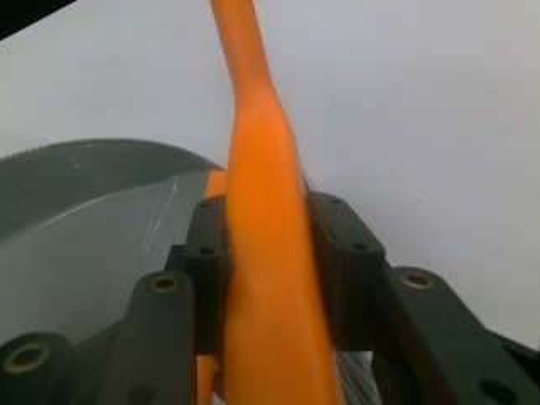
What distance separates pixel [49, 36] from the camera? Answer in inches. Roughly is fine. 15 in, roughly.
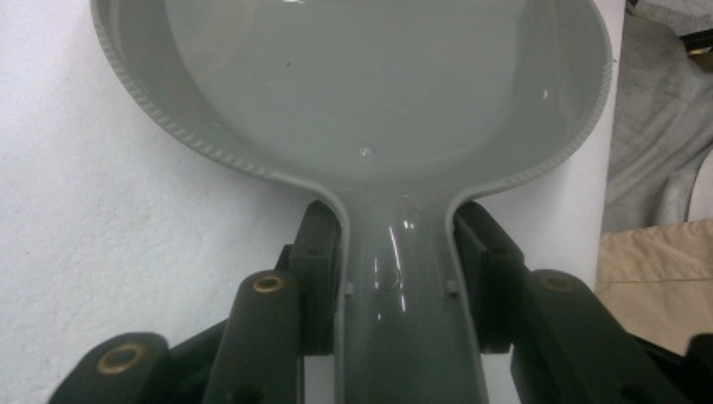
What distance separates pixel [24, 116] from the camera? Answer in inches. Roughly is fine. 5 in, roughly.
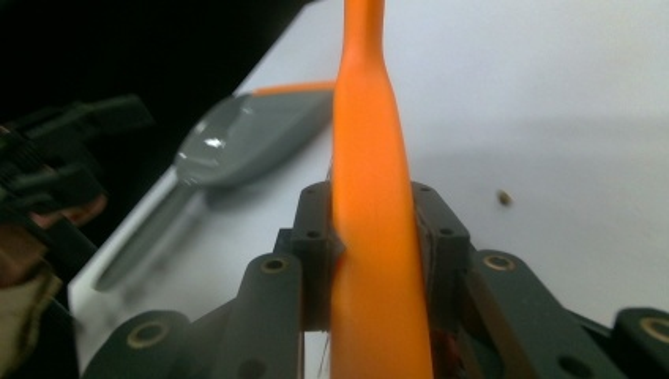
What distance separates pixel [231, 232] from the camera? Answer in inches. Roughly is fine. 11 in, roughly.
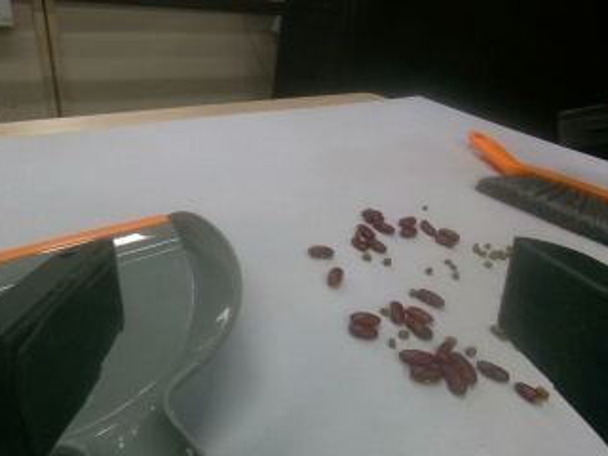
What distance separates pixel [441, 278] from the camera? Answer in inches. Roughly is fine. 11 in, roughly.
